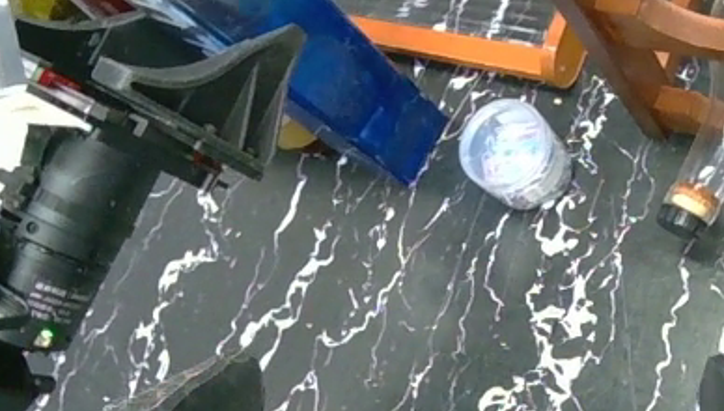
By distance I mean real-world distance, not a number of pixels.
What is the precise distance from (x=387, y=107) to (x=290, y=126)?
85mm

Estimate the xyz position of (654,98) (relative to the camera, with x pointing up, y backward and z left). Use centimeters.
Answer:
(6.4, -46.2, -17.2)

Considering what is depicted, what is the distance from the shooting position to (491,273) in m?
0.540

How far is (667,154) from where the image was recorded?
0.493 metres

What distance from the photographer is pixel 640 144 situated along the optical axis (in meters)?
0.506

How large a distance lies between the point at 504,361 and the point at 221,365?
400mm

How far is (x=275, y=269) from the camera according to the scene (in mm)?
651

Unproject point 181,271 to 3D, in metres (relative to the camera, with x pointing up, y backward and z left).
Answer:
(-0.056, -0.707, 0.144)

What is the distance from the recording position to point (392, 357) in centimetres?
56.4

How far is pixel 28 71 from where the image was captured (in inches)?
15.82

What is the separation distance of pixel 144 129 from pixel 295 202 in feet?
0.903

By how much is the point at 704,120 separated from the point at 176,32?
29.3 cm

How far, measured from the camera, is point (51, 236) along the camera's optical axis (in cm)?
40.1

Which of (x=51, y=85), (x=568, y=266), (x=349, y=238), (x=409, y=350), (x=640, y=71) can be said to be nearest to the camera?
(x=51, y=85)

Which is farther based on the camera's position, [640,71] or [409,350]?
[409,350]

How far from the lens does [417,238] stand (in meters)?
0.584

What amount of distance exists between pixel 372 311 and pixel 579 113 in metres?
0.202

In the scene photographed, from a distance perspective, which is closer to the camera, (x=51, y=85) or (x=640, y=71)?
(x=51, y=85)

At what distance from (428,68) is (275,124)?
0.219 m

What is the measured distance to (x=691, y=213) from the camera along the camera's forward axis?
0.415 metres

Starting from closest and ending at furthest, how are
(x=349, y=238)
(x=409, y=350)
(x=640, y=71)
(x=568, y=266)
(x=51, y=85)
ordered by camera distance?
(x=51, y=85), (x=640, y=71), (x=568, y=266), (x=409, y=350), (x=349, y=238)

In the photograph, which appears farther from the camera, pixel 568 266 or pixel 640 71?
pixel 568 266

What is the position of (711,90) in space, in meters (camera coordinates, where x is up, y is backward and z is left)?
(0.069, -0.455, -0.206)
